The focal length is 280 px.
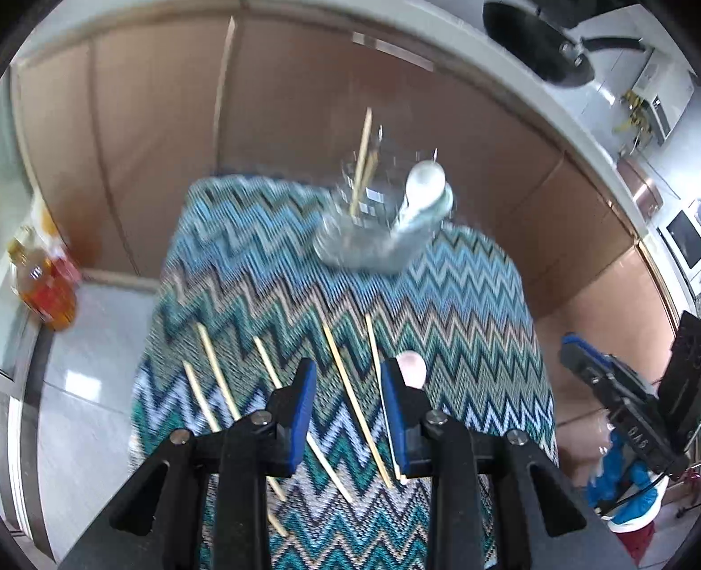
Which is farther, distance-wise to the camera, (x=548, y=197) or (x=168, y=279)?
(x=548, y=197)

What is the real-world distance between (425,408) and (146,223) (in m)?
0.618

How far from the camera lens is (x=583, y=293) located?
75.1 cm

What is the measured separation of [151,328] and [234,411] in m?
0.121

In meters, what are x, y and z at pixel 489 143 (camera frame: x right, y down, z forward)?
(0.225, -0.231, 0.362)

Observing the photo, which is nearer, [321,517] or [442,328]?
[321,517]

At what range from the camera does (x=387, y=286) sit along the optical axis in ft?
1.214

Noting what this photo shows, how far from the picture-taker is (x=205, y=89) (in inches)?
10.58

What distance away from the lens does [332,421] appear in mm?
250

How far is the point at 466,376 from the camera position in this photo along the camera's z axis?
0.332m

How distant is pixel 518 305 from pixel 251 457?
1.686 feet

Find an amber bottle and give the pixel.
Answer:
(41,283)

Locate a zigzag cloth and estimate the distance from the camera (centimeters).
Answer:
[272,260], 33.0 centimeters

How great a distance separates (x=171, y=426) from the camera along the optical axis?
191 millimetres

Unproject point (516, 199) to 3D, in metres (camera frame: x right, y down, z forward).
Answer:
(0.331, -0.173, 0.458)

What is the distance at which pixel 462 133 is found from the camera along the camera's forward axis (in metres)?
0.352

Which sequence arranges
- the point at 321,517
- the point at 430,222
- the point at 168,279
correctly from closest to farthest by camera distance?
the point at 321,517 → the point at 168,279 → the point at 430,222

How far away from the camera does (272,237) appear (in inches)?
13.78

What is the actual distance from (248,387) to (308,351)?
2.96 inches
